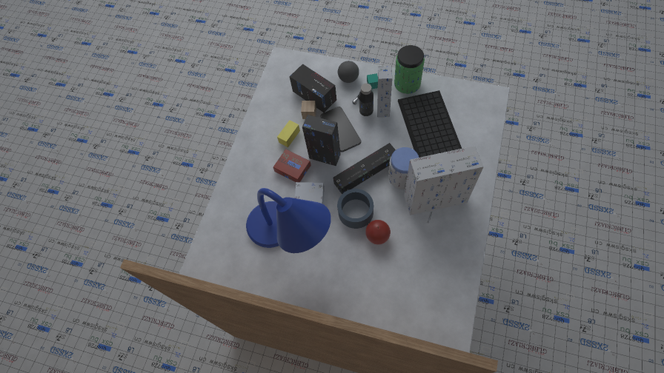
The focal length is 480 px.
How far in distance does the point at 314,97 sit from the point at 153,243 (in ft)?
3.656

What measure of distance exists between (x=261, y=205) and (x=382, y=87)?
467 mm

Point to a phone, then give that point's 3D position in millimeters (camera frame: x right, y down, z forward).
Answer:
(344,128), at (36, -173, 1433)

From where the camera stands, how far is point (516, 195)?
2084mm

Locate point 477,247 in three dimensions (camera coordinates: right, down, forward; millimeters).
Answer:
(379, 159, 1258)

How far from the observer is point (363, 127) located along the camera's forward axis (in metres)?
1.440

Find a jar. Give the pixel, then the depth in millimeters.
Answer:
(409,69), 1375 millimeters

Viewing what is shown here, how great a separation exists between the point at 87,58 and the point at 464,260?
2305 millimetres

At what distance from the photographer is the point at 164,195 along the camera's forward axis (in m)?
2.201

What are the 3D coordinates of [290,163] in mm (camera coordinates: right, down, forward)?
(-119, -64, 1371)

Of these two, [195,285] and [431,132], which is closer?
[195,285]

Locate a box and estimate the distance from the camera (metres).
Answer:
[384,90], 1.333 metres

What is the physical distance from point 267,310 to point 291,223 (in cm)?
18.9

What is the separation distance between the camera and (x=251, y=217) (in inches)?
51.92

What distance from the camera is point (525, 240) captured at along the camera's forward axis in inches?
78.54

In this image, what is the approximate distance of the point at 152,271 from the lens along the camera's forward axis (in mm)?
1019

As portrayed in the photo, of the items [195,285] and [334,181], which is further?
[334,181]

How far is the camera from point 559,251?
1.966 m

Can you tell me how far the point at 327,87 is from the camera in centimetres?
141.9

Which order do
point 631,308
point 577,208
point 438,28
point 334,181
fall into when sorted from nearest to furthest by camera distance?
point 334,181 → point 631,308 → point 577,208 → point 438,28
